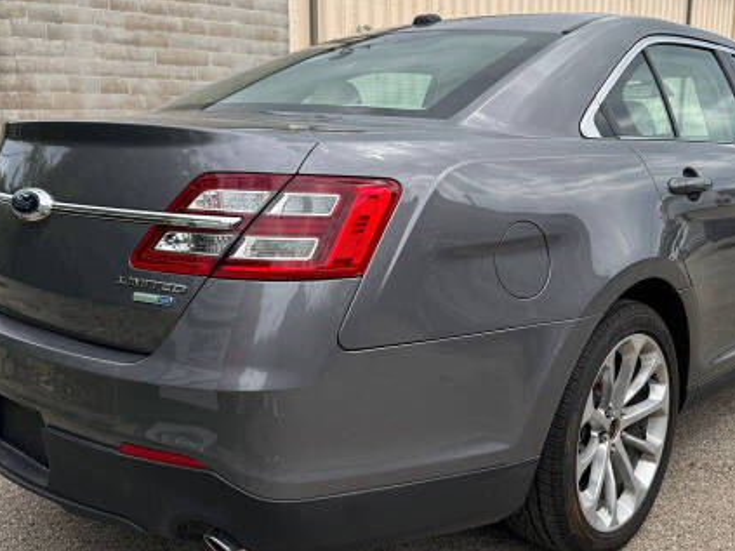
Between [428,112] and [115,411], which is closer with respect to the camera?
[115,411]

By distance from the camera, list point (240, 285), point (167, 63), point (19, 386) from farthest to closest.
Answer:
point (167, 63)
point (19, 386)
point (240, 285)

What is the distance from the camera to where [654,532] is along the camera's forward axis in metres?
2.53

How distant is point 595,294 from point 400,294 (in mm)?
619

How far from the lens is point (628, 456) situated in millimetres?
2514

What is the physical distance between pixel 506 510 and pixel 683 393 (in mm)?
1007

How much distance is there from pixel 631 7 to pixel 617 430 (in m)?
16.2

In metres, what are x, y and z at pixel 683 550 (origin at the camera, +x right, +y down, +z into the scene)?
(0.92, 0.80, 2.42)

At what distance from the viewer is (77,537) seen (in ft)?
8.35

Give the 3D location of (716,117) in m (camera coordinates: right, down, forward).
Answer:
(1.28, -0.58, 3.11)

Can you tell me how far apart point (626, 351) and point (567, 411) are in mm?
370

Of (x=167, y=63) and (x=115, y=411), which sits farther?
(x=167, y=63)

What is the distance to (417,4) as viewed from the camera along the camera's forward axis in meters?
12.3

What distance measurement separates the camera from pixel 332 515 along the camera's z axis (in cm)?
176

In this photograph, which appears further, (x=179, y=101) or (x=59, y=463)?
(x=179, y=101)

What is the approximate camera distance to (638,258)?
7.49 ft

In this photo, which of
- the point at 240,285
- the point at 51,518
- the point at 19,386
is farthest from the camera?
the point at 51,518

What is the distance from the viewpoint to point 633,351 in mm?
2409

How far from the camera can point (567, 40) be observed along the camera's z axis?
256 centimetres

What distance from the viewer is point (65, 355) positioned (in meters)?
1.90

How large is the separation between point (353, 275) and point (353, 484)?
0.43 metres

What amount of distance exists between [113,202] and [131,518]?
0.68 m

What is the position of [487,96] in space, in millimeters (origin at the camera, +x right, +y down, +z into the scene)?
(315, -469, 2253)
